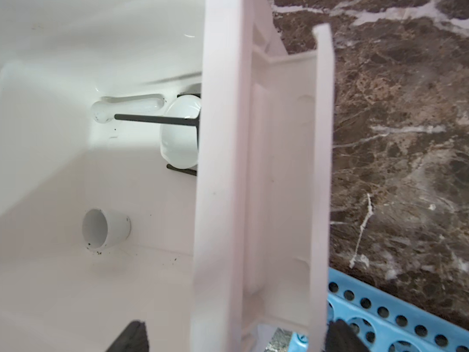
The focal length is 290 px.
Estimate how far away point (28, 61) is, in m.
0.27
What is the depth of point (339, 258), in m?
0.23
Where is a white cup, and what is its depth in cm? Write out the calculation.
Location: (105, 225)
Edge pixels: (106, 209), (106, 248)
Size in the image = 248 - 209 = 39 px
Real size: about 3.8 cm
Depth = focal length * real size / size in the image = 290 * 3.8 / 39 = 28.3 cm
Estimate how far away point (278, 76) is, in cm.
10.7
